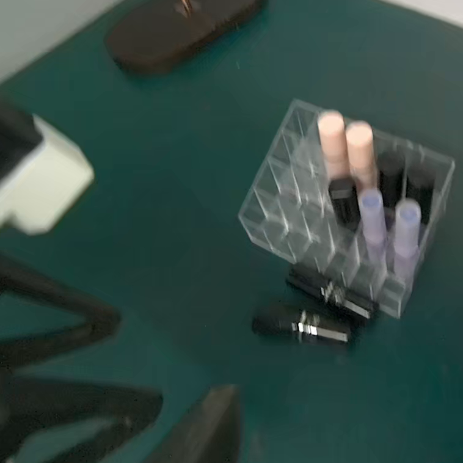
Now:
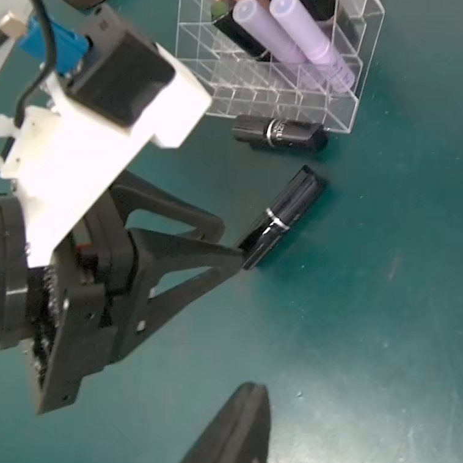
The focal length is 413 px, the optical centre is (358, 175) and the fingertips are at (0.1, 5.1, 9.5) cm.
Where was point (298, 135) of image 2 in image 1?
[358, 307]
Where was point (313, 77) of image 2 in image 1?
[385, 260]
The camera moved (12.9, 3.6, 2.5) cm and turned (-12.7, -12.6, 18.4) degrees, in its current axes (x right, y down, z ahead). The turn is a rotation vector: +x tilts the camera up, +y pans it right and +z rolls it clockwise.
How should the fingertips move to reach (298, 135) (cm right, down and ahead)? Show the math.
Match in image 1: (358, 307)
Lens distortion: small
With the camera's turn undone = (358, 307) rotated by (12.7, 12.6, -18.4) degrees = (474, 194)
Shift in x = 474 − 298 = 176 px
Pixels from centre = 474 − 358 = 116 px
Depth = (focal length × move right − pixels from centre × move ahead) ÷ shift = (413 × 12.9 − 116 × 2.5) ÷ 176 = (5327.7 − 290) ÷ 176 = 5037.7 ÷ 176 = 28.6 cm
Right of the camera ≈ -4.1 cm
Down from the camera ≈ -2.6 cm
From the fingertips = (right, down, depth) − fingertips = (-4.1, -2.6, 28.6) − (0.1, 5.1, 9.5) = (-4.2, -7.7, 19.1) cm
Between the fingers? no
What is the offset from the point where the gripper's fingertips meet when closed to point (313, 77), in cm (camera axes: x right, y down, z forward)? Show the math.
Match in image 1: (385, 260)
Lens distortion: small
With the camera's turn undone = (385, 260) rotated by (12.7, 12.6, -18.4) degrees = (488, 142)
Shift in x = 488 − 313 = 175 px
Pixels from centre = 488 − 358 = 130 px
Depth = (focal length × move right − pixels from centre × move ahead) ÷ shift = (413 × 12.9 − 130 × 2.5) ÷ 175 = (5327.7 − 325) ÷ 175 = 5002.7 ÷ 175 = 28.6 cm
Right of the camera ≈ -3.2 cm
Down from the camera ≈ -6.3 cm
From the fingertips = (right, down, depth) − fingertips = (-3.2, -6.3, 28.6) − (0.1, 5.1, 9.5) = (-3.3, -11.4, 19.1) cm
Between the fingers? no
